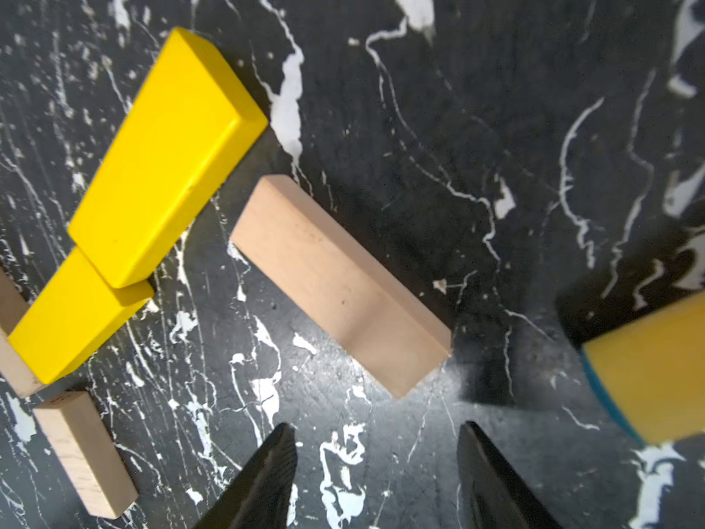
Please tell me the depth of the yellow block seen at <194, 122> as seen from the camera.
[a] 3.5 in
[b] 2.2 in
[a]
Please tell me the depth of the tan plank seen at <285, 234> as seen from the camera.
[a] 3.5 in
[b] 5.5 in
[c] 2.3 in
[a]
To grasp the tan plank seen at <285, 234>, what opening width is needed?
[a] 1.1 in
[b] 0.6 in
[a]
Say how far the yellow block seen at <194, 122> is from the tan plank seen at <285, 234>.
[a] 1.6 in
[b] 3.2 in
[a]
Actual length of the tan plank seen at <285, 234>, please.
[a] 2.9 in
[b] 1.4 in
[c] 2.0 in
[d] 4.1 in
[a]
